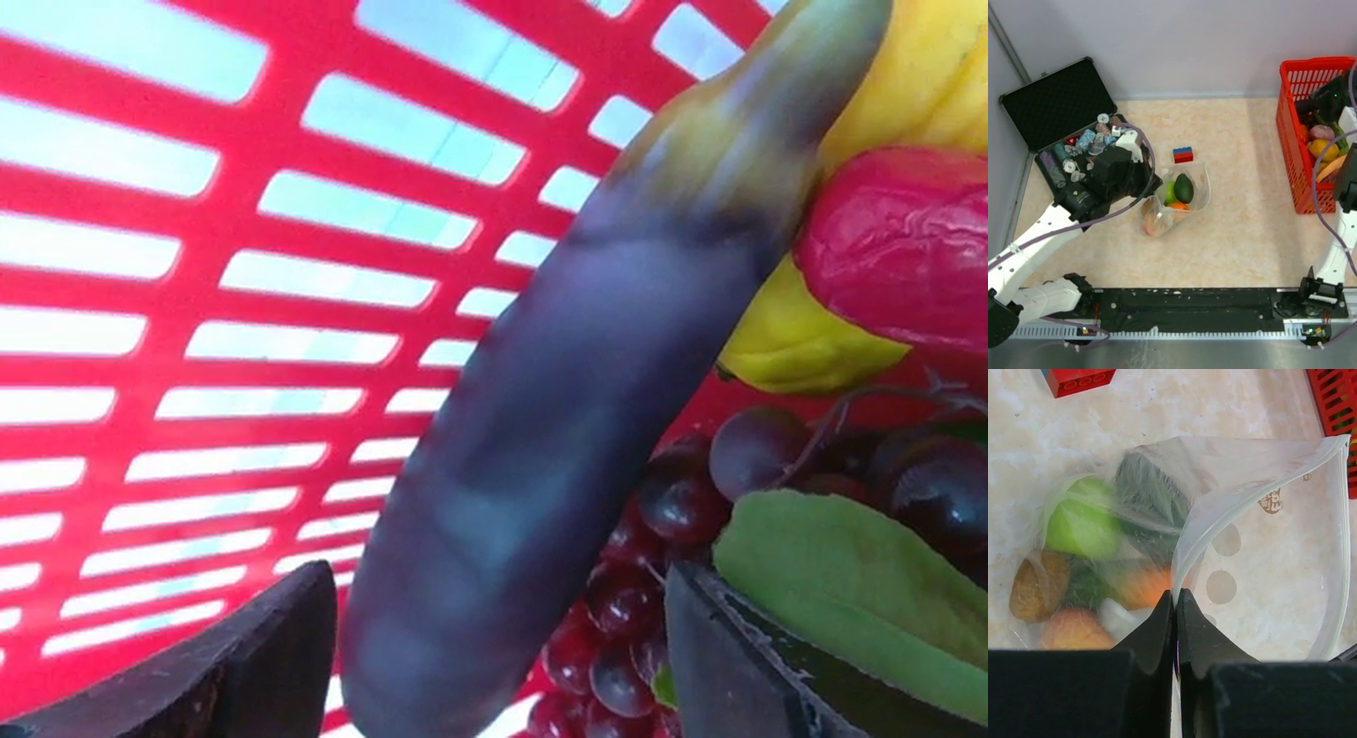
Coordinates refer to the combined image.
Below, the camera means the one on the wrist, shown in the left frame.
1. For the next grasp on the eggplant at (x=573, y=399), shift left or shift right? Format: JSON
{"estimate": "right"}
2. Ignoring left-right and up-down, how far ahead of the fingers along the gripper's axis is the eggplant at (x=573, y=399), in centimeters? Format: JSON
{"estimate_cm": 2.0}
